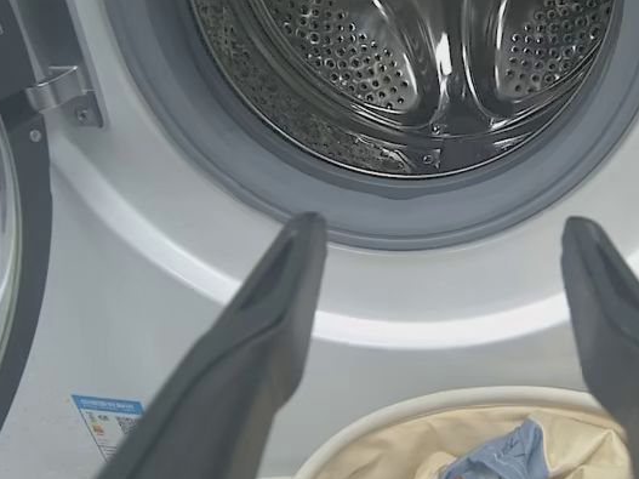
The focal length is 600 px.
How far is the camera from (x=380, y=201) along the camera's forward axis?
17.71 inches

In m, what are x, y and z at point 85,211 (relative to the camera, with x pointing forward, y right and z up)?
(0.465, -0.161, 0.021)

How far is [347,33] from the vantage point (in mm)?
681

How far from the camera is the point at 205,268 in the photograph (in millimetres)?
495

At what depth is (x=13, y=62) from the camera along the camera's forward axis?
1.211 ft

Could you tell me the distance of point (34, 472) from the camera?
747mm

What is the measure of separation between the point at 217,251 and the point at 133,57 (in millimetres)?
157

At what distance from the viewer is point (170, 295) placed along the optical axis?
19.60 inches

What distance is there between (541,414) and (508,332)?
62 millimetres

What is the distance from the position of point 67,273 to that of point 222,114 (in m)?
0.18

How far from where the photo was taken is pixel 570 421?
395mm

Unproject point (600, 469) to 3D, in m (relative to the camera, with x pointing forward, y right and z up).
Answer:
(0.358, 0.173, -0.146)

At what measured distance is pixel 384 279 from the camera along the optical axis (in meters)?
0.47

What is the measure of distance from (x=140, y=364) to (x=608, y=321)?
1.724ft

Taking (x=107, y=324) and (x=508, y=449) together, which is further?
(x=107, y=324)

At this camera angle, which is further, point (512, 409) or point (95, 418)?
point (95, 418)

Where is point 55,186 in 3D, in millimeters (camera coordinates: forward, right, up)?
(457, -178, 38)

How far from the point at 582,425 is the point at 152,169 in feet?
1.14

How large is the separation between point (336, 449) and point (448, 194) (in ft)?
0.64

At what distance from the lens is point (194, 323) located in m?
0.51
